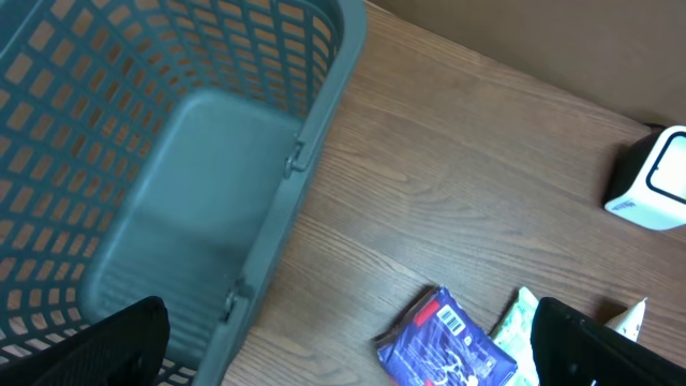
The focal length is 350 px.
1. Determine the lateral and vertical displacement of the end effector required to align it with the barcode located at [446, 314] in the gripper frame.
12.5 centimeters right, then 24.6 centimeters down
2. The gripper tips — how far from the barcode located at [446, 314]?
37.0 centimeters
